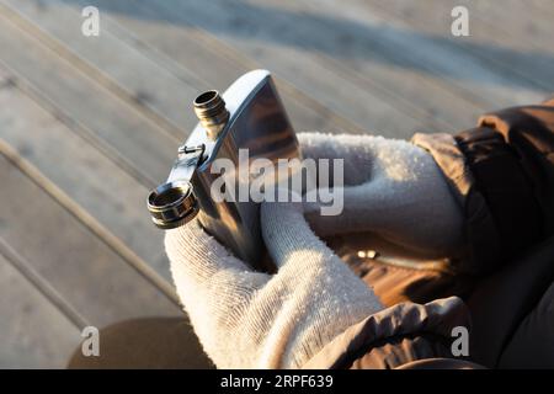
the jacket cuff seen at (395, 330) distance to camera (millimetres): 649
